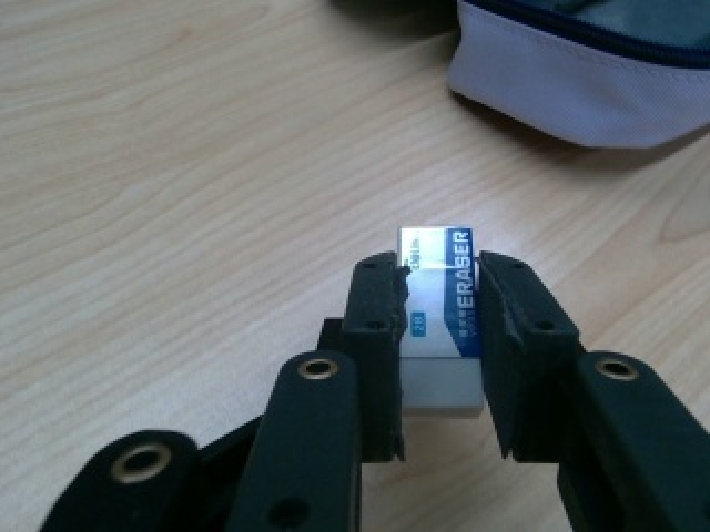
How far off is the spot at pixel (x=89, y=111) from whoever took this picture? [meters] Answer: 0.208 meters.
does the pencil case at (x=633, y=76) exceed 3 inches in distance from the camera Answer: Yes.
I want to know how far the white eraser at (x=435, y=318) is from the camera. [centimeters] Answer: 10.4 centimeters.
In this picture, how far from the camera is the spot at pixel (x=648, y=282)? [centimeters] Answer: 14.5 centimeters.
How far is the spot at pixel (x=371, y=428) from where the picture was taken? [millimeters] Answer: 79 millimeters.
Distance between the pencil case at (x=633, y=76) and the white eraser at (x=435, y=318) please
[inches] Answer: 4.0 inches.
